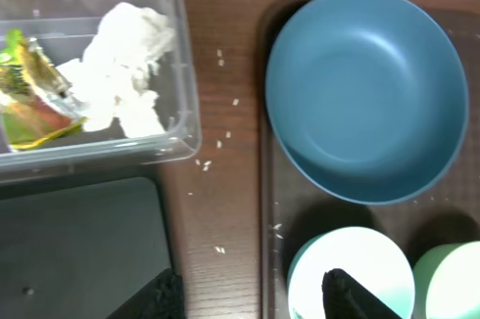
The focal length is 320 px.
### how far is the dark-blue bowl-plate at x=367, y=89 away from the gripper tips
Use a full sentence.
Right now, the dark-blue bowl-plate at x=367, y=89 is 300 mm from the gripper tips.

